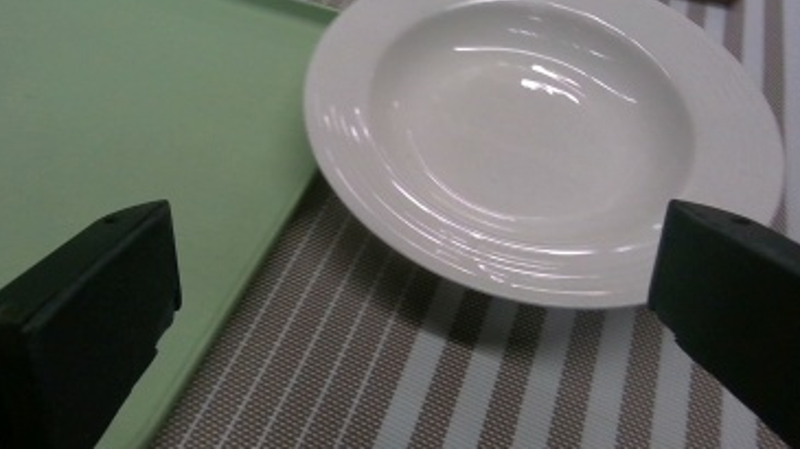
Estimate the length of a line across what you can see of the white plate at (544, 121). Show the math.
True span ≈ 21.4 cm
Edges: (310, 63), (777, 207)
Span in the image = sqrt((777 - 310)^2 + (207 - 63)^2) = 489 px
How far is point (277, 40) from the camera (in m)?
0.297
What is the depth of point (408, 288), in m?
0.207
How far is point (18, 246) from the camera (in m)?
0.216
